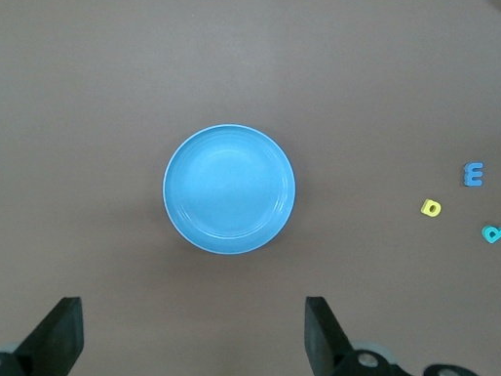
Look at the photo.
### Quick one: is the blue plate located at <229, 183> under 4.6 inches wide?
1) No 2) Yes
1

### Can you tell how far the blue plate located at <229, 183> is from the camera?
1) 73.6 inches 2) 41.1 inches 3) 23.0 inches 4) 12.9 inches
3

